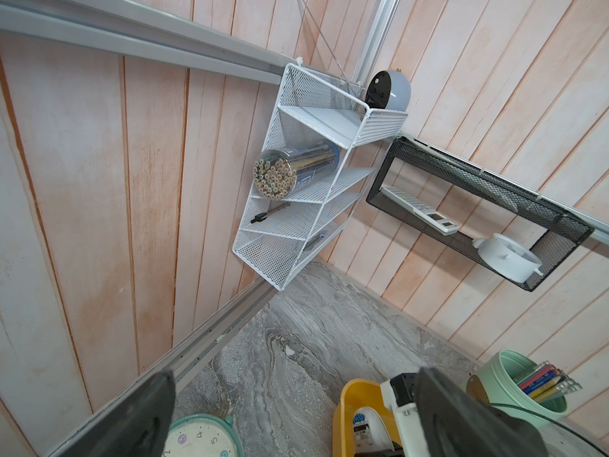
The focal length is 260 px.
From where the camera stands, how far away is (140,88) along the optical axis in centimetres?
22.9

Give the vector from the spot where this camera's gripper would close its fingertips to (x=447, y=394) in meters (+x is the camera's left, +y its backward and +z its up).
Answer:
(-0.047, 0.015, 0.004)

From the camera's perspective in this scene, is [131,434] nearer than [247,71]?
Yes

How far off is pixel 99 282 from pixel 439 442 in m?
0.34

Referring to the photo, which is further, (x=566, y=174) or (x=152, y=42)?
(x=566, y=174)

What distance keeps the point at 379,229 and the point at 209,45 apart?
1.825 feet

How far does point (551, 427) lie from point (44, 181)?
91.1cm

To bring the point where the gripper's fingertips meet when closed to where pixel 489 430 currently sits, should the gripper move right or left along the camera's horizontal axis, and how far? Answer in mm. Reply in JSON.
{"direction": "right", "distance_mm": 50}

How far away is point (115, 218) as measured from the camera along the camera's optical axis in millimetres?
262

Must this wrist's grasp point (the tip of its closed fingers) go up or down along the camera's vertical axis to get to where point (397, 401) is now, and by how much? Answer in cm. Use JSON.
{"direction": "down", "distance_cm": 13.6}

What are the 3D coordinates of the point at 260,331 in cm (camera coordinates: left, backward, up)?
(9.1, -51.0, -19.4)

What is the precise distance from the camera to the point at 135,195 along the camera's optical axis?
0.27 metres

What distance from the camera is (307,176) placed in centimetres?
38.3

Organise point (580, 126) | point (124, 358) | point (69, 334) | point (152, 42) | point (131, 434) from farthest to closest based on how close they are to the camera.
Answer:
point (580, 126) → point (124, 358) → point (69, 334) → point (152, 42) → point (131, 434)

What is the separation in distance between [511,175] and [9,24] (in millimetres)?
710

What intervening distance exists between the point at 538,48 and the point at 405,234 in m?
0.40

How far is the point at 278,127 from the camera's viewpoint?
14.64 inches

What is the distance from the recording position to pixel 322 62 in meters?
0.47

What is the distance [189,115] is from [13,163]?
0.505 ft

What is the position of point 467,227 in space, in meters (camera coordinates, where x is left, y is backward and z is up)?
(-0.375, -0.606, 0.002)

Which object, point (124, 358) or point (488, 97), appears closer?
point (124, 358)

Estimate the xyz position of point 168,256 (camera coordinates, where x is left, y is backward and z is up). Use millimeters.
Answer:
(195, -358, -38)

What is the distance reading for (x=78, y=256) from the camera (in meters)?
0.25

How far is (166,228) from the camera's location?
330 mm

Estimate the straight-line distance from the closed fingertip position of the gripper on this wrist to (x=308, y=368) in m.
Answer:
0.43

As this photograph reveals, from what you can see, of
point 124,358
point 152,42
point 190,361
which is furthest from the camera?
point 190,361

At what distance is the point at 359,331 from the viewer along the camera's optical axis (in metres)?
0.59
